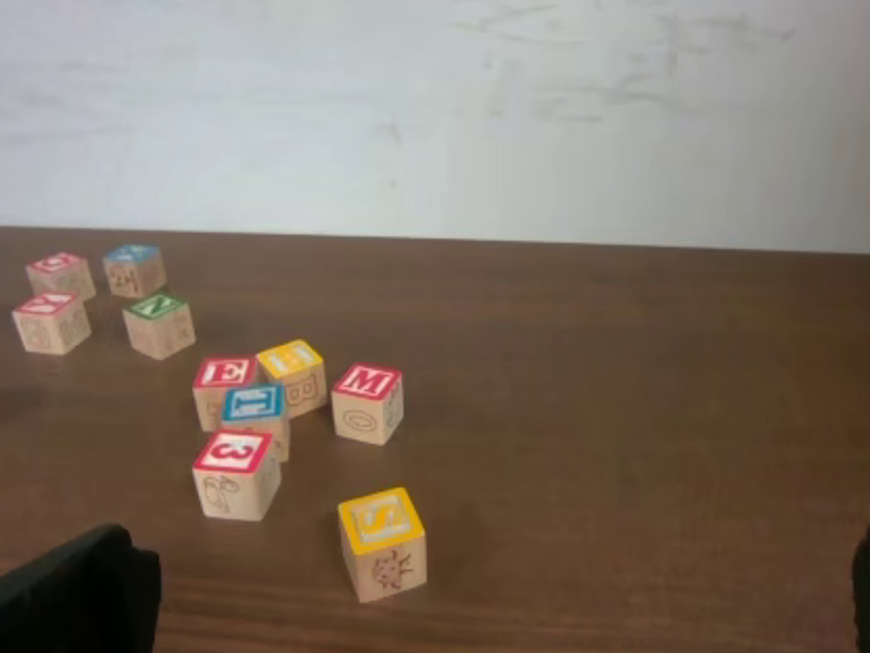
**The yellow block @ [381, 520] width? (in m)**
0.030 m

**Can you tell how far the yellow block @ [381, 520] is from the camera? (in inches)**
11.3 in

